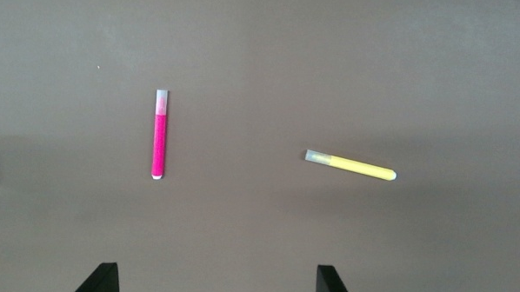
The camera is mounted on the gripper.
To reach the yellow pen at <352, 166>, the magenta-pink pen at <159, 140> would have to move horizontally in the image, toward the right.
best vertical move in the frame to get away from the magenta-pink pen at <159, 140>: down
